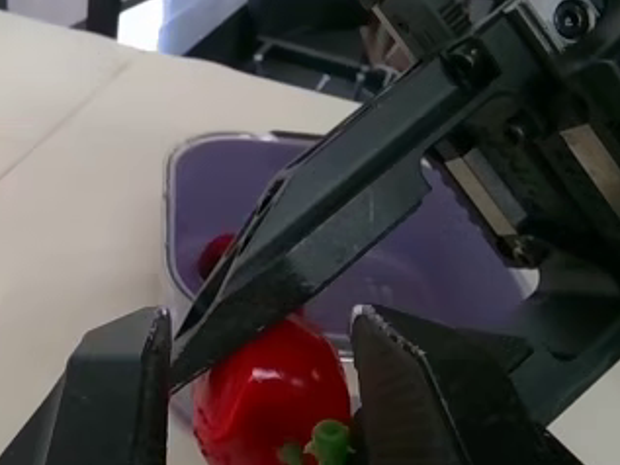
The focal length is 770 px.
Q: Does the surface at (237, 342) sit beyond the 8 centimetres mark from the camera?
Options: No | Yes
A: Yes
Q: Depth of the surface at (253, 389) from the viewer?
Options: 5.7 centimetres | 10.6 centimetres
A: 10.6 centimetres
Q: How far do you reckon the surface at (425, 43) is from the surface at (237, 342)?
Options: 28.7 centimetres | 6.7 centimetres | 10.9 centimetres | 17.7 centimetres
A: 6.7 centimetres
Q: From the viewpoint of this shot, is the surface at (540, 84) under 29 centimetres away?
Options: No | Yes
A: Yes
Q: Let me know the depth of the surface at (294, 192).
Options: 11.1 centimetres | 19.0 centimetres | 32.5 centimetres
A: 11.1 centimetres
